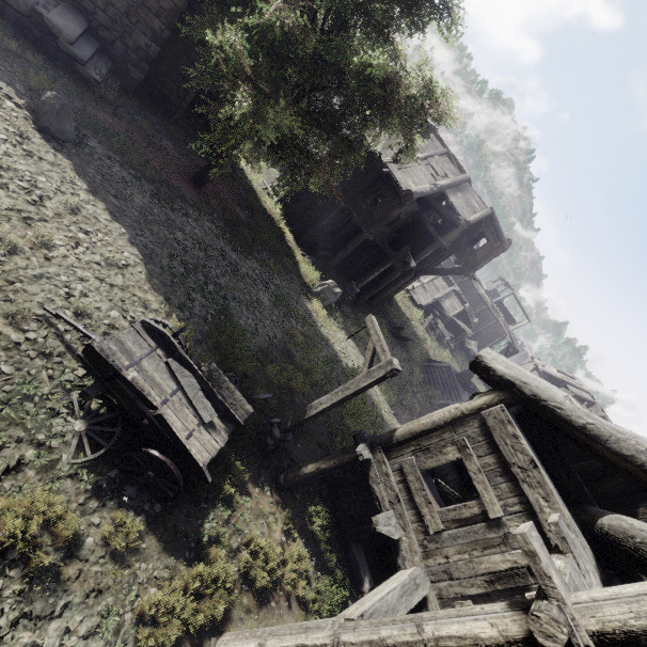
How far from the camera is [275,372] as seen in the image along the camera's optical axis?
11.3 m

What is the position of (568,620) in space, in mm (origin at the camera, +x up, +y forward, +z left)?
(-2709, 3103, -2234)

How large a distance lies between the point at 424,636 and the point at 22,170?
11.5 m

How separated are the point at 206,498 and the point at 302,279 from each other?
499 inches

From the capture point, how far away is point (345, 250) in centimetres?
1976

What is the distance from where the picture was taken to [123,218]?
9737mm

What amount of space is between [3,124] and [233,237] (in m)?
7.48

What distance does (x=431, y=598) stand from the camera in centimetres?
609

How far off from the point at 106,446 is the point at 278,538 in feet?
14.7

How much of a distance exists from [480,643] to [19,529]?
5690mm

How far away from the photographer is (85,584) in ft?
15.5

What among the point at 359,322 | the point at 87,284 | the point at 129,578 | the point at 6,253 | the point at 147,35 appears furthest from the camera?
the point at 359,322

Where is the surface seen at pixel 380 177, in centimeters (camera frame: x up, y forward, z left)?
(790, 1856, -310)

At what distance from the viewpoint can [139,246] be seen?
9.60 meters

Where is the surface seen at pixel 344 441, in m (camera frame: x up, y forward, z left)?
(-4.39, 12.70, -0.78)

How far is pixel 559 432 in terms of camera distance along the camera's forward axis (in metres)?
7.30

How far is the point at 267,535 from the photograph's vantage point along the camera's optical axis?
770cm

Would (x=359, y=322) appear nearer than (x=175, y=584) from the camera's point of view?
No

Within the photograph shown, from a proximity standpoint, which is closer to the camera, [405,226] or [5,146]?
[5,146]

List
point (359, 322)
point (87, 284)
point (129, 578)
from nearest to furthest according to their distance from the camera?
1. point (129, 578)
2. point (87, 284)
3. point (359, 322)

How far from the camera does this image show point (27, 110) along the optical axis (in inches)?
363

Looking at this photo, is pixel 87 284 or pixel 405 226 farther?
pixel 405 226

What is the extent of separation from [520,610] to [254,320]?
10.3 meters
